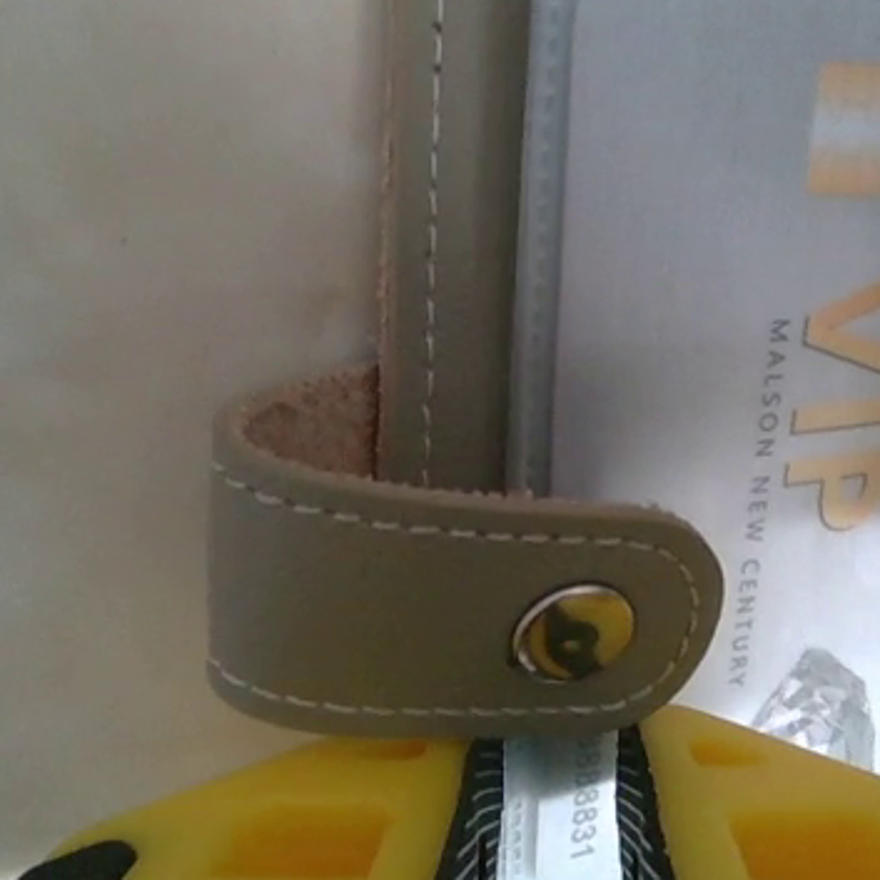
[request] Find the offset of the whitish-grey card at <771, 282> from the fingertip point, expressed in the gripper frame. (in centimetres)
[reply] 2 to the right, then 4 up, then 2 forward
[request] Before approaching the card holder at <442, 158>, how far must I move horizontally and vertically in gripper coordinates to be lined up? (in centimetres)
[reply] 1 to the left, then 5 up
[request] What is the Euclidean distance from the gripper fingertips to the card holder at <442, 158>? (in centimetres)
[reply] 6
